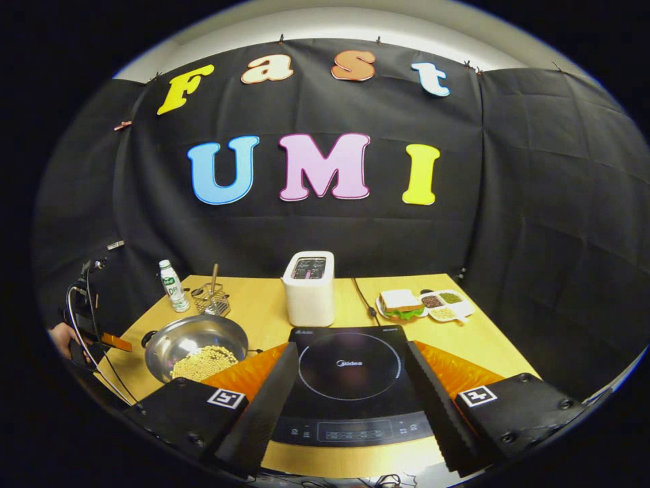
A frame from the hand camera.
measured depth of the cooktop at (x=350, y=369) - 36.4 centimetres
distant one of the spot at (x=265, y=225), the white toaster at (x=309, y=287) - the spot at (x=265, y=225)
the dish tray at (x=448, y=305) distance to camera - 57.8 centimetres
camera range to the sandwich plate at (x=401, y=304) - 57.1 centimetres
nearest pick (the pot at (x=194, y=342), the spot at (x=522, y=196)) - the pot at (x=194, y=342)
